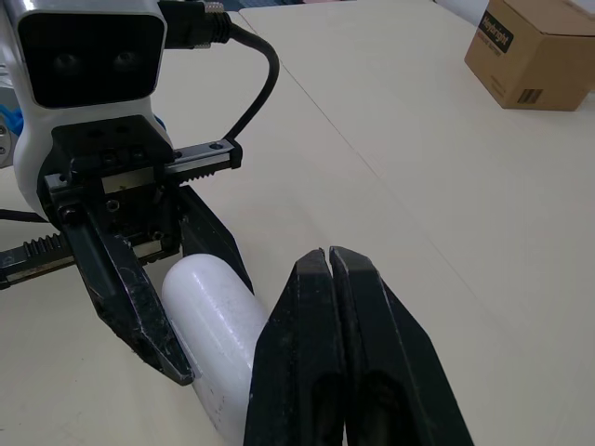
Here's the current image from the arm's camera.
Q: How far from the camera would you say the spot at (192, 280) is? Reply in plain English.
A: About 10.7 centimetres.
Q: Need to know if the spot at (365, 216) is further from the camera than the spot at (16, 85). Reply YES or NO.
A: YES
Q: Which sits in front relative to the camera, the spot at (206, 18) or the spot at (17, 426)? Reply in plain English.
A: The spot at (206, 18), it seems.
Q: Which is the closer of the two, the spot at (390, 336) or the spot at (345, 255)? Reply in plain English.
A: It's the spot at (390, 336).
